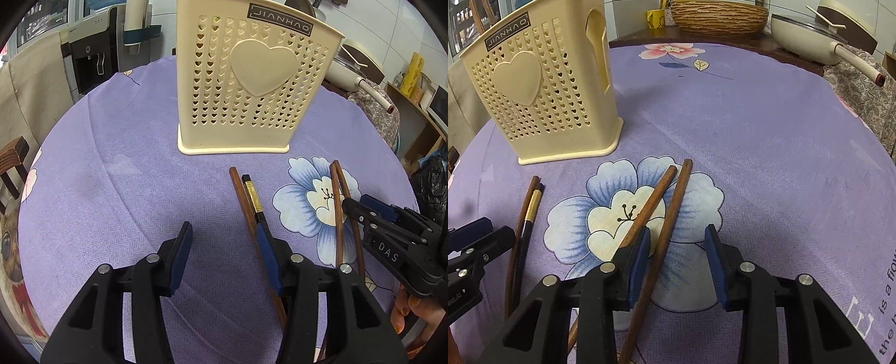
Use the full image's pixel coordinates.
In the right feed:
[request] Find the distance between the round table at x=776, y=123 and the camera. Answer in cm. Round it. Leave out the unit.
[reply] 20
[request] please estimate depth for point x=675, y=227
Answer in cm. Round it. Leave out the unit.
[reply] 13
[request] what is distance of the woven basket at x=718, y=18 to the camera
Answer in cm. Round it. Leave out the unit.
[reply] 46
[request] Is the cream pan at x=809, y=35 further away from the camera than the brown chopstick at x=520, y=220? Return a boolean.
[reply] true
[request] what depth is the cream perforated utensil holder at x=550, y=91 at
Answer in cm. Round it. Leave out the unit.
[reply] 12
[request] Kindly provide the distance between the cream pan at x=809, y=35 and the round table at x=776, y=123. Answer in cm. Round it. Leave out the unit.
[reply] 46
